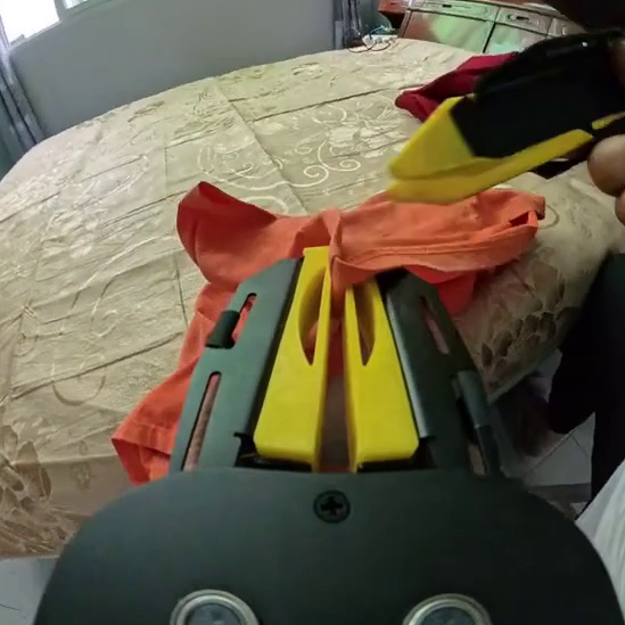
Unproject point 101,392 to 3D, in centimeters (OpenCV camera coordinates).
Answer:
(-30.8, 12.7, 41.2)

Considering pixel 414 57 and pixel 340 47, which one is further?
pixel 340 47

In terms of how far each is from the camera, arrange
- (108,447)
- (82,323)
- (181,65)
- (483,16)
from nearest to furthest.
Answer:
(108,447)
(82,323)
(483,16)
(181,65)

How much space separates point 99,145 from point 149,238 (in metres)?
0.888

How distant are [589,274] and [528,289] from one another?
0.172 meters

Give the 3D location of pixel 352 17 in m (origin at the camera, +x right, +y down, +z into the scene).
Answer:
(0.306, -2.490, 1.940)

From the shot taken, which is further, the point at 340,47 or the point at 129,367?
the point at 340,47

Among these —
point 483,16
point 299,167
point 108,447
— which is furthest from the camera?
point 483,16

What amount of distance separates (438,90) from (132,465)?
1143 millimetres

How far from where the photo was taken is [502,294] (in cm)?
43.3

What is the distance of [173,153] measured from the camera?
0.879 m

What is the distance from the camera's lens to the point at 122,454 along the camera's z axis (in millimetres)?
350

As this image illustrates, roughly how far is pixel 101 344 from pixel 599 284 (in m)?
0.889

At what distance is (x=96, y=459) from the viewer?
14.00 inches

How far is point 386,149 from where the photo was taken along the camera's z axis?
738mm

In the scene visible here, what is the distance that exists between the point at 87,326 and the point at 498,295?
2.265 ft

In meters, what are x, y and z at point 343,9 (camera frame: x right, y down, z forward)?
(0.221, -2.534, 1.887)

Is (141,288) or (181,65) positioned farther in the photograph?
(181,65)

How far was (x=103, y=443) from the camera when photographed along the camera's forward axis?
0.366 metres

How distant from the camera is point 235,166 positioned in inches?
29.93

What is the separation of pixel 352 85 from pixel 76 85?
2.276m

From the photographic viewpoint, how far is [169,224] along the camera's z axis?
25.31 inches

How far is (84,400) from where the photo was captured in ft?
1.326
